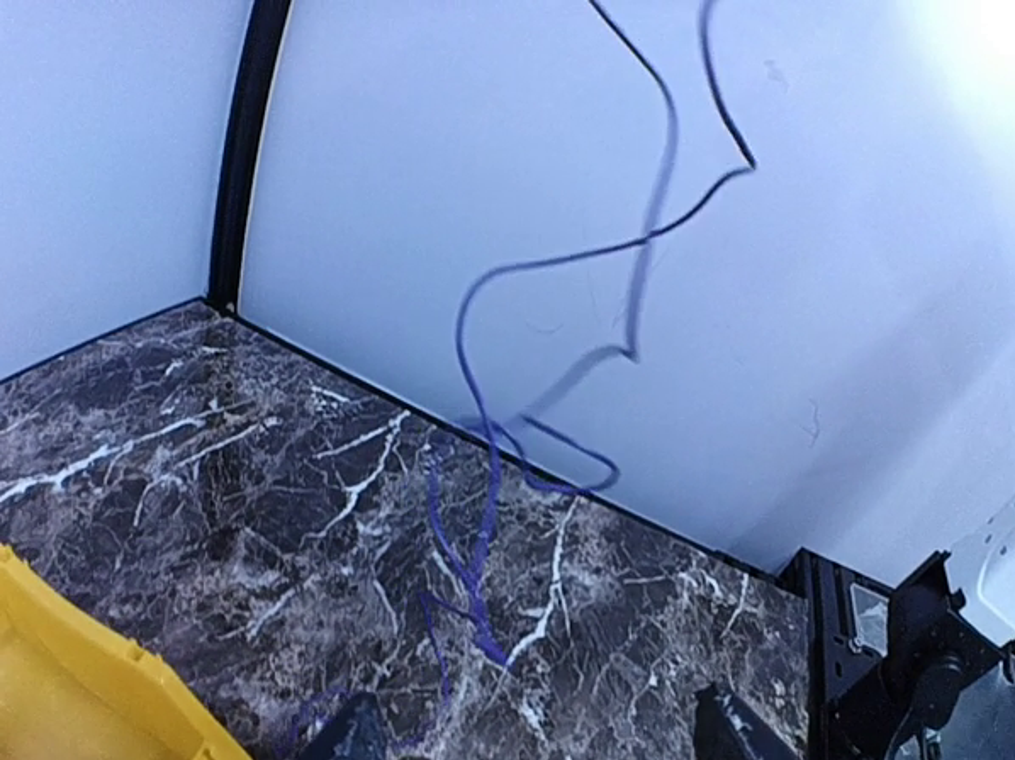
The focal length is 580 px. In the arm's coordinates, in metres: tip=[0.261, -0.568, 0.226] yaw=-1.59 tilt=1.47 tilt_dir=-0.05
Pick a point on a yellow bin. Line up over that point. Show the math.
Yellow bin: at (85, 732)
Spot straight below the gripper: below the picture
Gap right in the picture: about -0.172 m
Gap up in the picture: about 0.039 m
Picture right, in the arm's axes = (cos(yaw), sin(yaw)) = (cos(-1.59), sin(-1.59)) = (-0.019, -1.000)
Picture up, in the arm's axes = (-sin(yaw), cos(yaw)) = (1.000, -0.019)
Move = gap right * picture right + gap up * picture up = -0.172 * (-0.019, -1.000) + 0.039 * (1.000, -0.019) = (0.042, 0.171) m
Target = tip + move = (0.261, -0.568) + (0.042, 0.171) = (0.303, -0.397) m
Distance to move = sqrt(0.042^2 + 0.171^2) = 0.176 m
Lined up already (within 0.02 m)? 0.176 >= 0.02, so no
